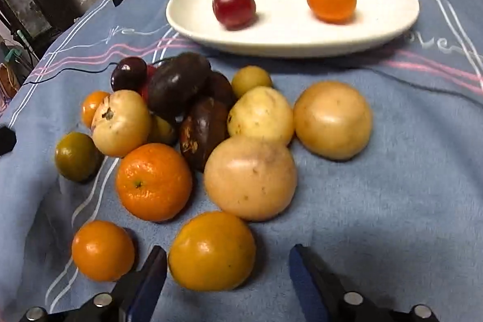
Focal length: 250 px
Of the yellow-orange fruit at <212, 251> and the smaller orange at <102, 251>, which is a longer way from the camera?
the smaller orange
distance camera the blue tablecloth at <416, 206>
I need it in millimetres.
around 106 millimetres
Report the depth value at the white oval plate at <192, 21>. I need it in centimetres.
around 20.9 centimetres
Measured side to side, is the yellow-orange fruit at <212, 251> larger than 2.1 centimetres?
yes
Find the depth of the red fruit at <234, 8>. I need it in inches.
around 6.9 inches
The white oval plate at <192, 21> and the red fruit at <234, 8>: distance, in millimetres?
around 54 millimetres
